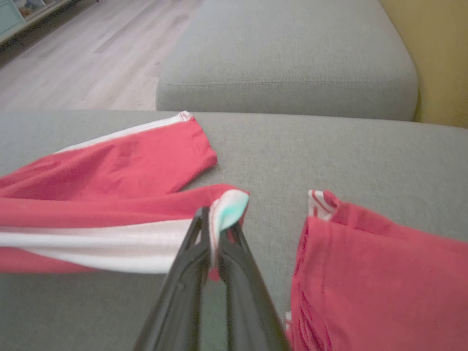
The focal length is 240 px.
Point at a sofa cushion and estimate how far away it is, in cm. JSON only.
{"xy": [271, 56], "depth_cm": 49.2}
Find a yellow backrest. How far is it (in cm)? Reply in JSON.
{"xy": [462, 34], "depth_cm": 35.9}
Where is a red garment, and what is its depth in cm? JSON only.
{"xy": [401, 289], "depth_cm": 15.6}
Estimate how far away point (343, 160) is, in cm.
28.2
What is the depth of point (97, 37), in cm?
176.1
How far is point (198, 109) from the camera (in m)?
0.534
